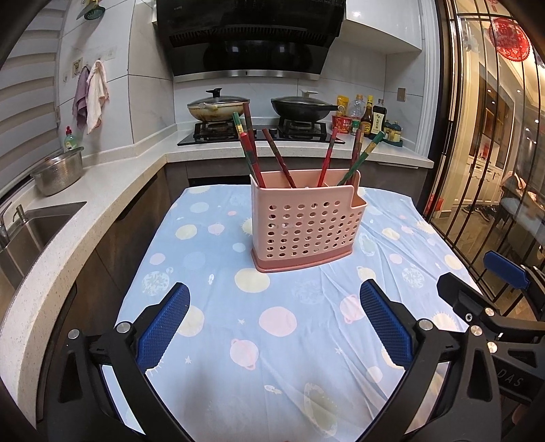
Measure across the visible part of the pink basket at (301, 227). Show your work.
Real span ≈ 15.9 cm
Edge pixels: (306, 170), (310, 266)
Span in the image = √((310 - 306)² + (266 - 170)²) = 96 px
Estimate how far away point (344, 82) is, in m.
1.134
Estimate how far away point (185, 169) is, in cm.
77.5
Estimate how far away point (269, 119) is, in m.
1.228
